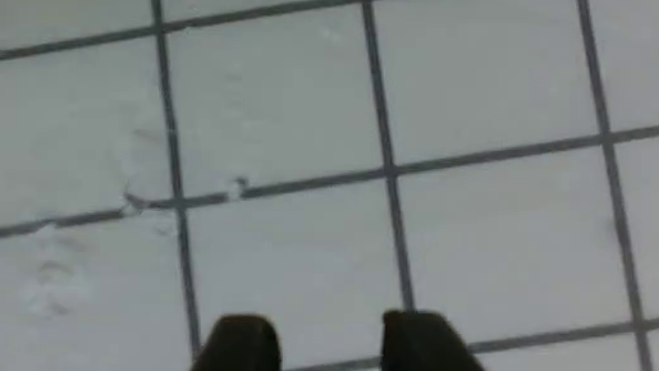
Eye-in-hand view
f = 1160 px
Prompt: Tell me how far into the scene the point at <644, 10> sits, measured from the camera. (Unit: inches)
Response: Roughly 10.4in

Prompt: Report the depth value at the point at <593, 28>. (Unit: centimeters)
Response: Roughly 26.5cm

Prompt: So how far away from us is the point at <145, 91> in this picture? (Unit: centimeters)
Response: Roughly 26.7cm

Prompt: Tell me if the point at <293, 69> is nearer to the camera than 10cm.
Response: No

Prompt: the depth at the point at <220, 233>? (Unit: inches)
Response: Roughly 10.4in

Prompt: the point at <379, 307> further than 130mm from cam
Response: Yes

